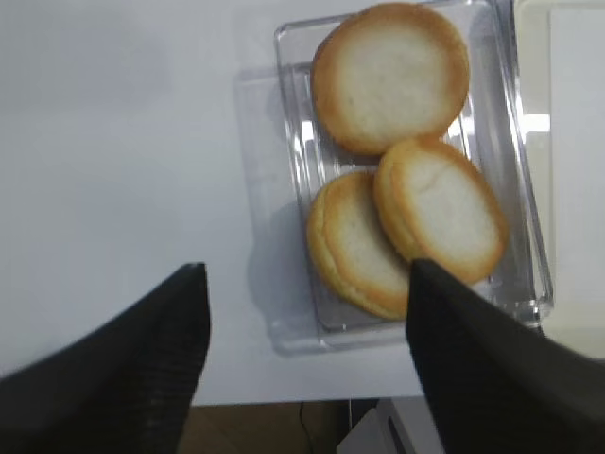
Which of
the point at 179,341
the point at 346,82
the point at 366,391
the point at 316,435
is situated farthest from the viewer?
the point at 316,435

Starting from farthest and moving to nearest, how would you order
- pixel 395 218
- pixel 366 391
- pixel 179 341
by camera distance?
pixel 366 391, pixel 395 218, pixel 179 341

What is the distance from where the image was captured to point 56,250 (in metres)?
0.330

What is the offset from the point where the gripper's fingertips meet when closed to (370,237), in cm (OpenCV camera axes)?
(3.6, -1.0, 14.0)

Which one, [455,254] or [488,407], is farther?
[455,254]

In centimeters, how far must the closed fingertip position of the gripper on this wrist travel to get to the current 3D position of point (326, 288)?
19.5

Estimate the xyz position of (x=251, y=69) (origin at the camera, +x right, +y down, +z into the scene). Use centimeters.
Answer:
(-3.7, -9.7, 32.9)

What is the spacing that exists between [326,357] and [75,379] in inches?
10.33

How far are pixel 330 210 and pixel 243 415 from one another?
0.883 m

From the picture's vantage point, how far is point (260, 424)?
99.8cm

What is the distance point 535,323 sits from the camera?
29.9 cm

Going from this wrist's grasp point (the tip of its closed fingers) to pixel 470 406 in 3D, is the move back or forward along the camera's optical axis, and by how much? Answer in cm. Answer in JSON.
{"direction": "back", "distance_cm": 3.7}

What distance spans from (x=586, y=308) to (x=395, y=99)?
0.182 metres

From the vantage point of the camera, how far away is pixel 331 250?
243 millimetres

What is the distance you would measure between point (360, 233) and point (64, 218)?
0.703ft

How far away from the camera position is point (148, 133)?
0.331m

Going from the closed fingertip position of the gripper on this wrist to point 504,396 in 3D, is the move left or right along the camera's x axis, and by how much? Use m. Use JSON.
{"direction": "right", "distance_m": 0.029}

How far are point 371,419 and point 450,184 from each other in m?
0.745

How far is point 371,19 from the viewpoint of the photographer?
0.863 ft

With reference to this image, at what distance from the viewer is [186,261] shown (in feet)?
1.060

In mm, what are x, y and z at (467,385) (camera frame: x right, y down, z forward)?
(30, 33, 85)

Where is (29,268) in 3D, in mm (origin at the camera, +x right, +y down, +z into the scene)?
(-194, 44, 330)

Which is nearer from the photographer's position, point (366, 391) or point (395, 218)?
point (395, 218)

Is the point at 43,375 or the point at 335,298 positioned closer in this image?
the point at 43,375

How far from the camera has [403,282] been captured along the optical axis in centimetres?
25.9

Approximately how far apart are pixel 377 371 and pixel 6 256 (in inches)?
10.70

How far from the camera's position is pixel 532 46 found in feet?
1.031
